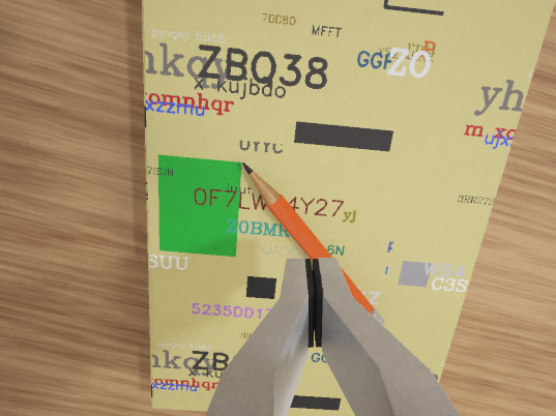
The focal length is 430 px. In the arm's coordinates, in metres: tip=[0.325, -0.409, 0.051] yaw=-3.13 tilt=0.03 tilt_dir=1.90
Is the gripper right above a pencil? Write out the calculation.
Pencil: pixel (302, 233)
Spot straight below the gripper: (305, 232)
Gap right in the picture ≈ -0.001 m
Gap up in the picture ≈ 0.000 m
Picture right, in the arm's axes = (cos(yaw), sin(yaw)) = (cos(-3.13), sin(-3.13)) = (-1.000, -0.012)
Picture up, in the arm's axes = (-sin(yaw), cos(yaw)) = (0.012, -1.000)
Move = gap right * picture right + gap up * picture up = -0.001 * (-1.000, -0.012) + 0.000 * (0.012, -1.000) = (0.001, 0.000) m
Target = tip + move = (0.325, -0.409) + (0.001, 0.000) = (0.326, -0.409) m
Length of the move = sqrt(0.001^2 + 0.000^2) = 0.001 m
Lined up (within 0.02 m)? 0.001 < 0.02, so yes
